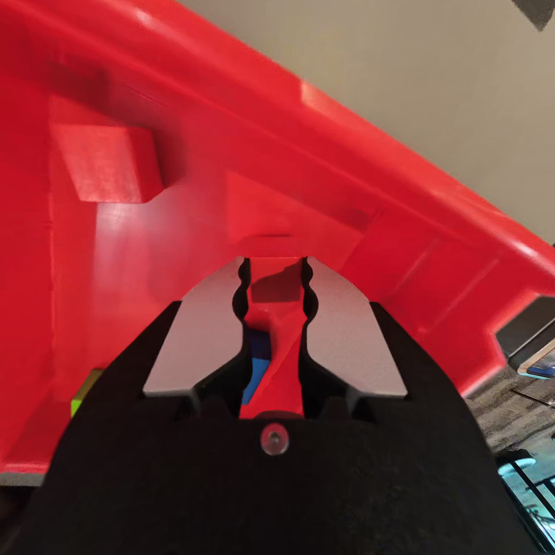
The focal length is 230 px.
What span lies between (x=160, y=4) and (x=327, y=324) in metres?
0.08

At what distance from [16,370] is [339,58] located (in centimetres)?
26.5

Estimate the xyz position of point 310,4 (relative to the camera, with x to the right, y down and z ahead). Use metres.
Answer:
(0.015, -0.123, 0.105)

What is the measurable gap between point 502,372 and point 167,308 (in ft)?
7.28

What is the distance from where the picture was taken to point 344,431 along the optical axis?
0.05m

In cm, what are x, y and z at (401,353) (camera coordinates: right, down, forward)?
(3.9, 2.4, 7.3)

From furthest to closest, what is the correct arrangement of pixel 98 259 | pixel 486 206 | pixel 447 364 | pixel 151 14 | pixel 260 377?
pixel 260 377
pixel 98 259
pixel 447 364
pixel 486 206
pixel 151 14

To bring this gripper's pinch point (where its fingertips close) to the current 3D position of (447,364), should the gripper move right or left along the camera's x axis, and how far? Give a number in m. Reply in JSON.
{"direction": "right", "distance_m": 0.073}

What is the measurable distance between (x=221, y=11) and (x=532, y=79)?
0.17 meters

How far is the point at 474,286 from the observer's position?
0.313ft

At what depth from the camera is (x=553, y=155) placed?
0.497 feet

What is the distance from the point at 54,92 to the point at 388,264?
0.19 meters

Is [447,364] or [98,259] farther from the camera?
[98,259]

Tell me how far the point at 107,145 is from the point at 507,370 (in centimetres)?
226.8

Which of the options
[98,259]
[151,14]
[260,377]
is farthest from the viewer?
[260,377]

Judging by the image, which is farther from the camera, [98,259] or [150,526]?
[98,259]

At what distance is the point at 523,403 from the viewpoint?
71.60 inches

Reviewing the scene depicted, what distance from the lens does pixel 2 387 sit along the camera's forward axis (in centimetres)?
14.5

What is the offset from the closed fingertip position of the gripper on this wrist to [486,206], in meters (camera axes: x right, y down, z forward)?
(0.049, -0.006, -0.090)

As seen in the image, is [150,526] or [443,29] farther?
[443,29]

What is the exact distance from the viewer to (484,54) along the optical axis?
120 millimetres

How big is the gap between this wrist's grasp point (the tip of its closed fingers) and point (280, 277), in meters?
0.01

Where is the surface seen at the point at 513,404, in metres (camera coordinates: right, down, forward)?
(1.835, 0.990, 1.810)

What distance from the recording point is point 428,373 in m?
0.07

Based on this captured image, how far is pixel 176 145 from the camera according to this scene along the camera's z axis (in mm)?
124

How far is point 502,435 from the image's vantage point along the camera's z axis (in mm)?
2095

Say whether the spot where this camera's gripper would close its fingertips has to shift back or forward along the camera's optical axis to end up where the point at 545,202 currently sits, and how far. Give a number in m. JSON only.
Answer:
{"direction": "forward", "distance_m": 0.025}
